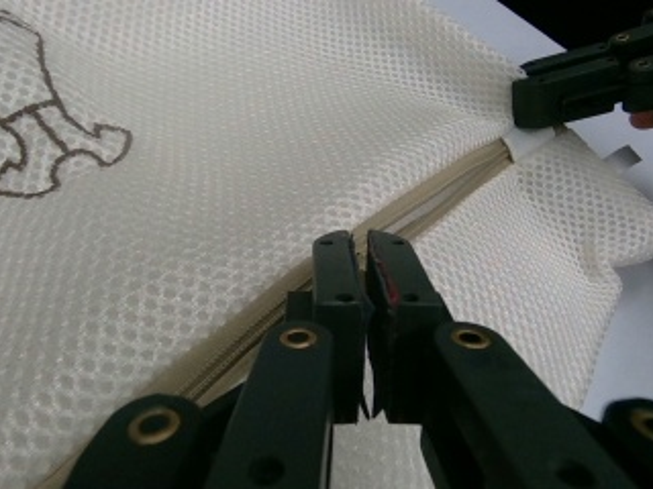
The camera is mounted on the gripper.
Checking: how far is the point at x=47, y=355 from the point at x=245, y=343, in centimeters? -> 4.0
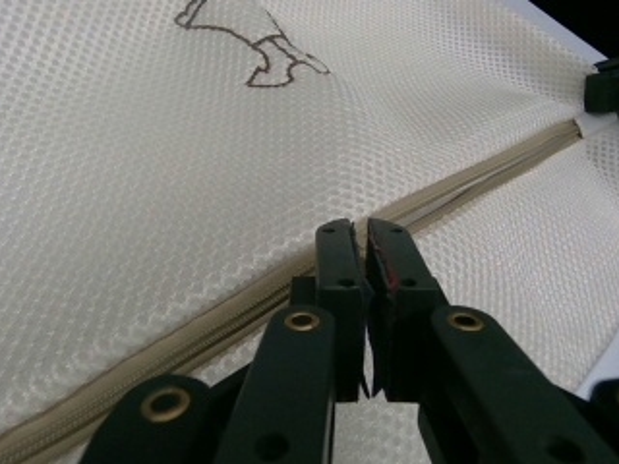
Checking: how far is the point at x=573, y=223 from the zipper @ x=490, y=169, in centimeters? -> 5.4
